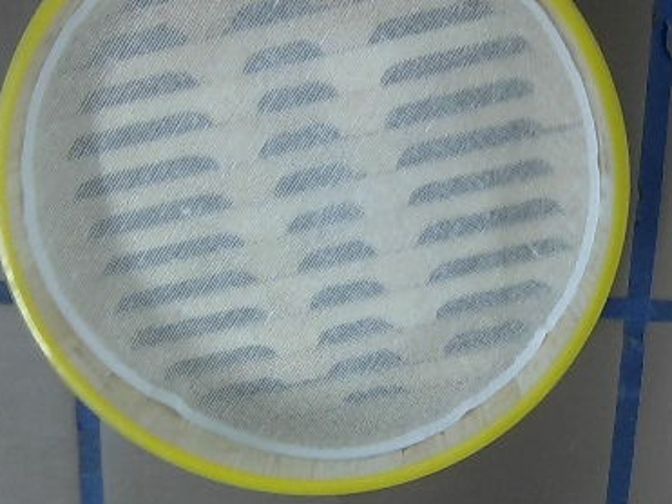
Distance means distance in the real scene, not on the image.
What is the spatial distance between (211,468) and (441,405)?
3.62 inches

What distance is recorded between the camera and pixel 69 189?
0.322 meters

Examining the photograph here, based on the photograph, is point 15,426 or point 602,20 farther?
point 15,426

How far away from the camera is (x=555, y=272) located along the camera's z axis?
0.325 metres

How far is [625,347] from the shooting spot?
360 mm

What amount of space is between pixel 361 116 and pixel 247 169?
0.158ft

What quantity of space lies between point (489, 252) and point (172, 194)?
0.125 meters

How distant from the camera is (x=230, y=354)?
0.344 metres

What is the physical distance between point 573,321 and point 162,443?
15.9 centimetres

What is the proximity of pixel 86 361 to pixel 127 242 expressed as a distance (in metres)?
0.048

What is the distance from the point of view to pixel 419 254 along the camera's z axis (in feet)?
1.081

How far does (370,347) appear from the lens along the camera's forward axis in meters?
0.340

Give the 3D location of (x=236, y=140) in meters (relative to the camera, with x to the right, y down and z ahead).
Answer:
(-0.038, -0.042, 0.323)

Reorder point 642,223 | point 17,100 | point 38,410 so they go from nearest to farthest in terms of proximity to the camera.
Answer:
point 17,100
point 642,223
point 38,410

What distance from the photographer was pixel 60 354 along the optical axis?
1.031ft

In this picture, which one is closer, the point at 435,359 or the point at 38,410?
the point at 435,359

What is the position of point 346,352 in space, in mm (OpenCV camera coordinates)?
(5, 40, 341)

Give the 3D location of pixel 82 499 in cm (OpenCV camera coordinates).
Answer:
(-11.4, 11.2, 39.4)

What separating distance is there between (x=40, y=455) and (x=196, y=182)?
0.155 meters

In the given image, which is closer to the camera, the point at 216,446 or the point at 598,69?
the point at 598,69

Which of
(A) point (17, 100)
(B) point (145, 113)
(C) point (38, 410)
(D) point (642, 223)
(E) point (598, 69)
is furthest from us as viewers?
(C) point (38, 410)

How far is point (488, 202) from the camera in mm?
322

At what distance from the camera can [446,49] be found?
30.9 centimetres
